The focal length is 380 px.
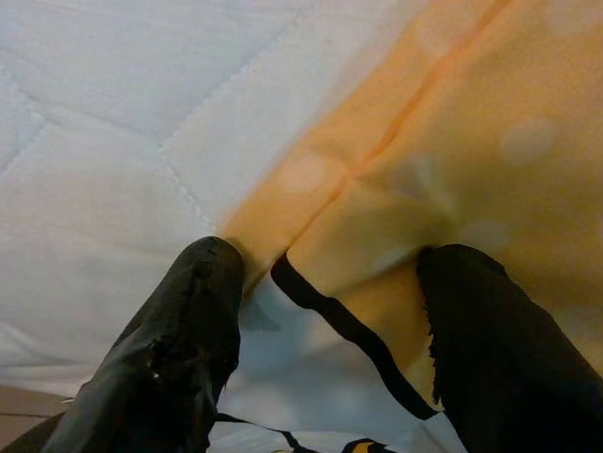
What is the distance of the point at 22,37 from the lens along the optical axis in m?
0.095

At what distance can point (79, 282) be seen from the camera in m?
0.111

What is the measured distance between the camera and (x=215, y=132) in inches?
3.83

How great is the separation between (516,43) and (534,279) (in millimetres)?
54

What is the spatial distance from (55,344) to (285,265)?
98 mm

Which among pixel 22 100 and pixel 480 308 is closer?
pixel 480 308

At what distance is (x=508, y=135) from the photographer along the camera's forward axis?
3.09 inches

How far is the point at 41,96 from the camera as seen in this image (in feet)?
0.317

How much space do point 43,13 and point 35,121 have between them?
0.085ft

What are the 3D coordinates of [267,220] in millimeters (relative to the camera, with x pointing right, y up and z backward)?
(-9, 1, -97)

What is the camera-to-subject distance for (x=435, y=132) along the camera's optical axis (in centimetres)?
8.0

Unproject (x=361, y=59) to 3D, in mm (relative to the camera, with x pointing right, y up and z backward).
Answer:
(13, 37, -86)

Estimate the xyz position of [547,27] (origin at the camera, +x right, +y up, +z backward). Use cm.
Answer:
(4.7, 3.7, -7.3)

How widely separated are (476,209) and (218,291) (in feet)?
0.201

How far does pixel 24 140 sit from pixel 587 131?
0.431 feet

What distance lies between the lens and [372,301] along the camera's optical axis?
0.100 m

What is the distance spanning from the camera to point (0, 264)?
111mm

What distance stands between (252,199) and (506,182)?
61 mm

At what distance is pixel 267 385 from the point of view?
4.79 inches

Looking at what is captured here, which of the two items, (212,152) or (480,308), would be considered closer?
(480,308)

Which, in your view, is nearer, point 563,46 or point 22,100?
point 563,46
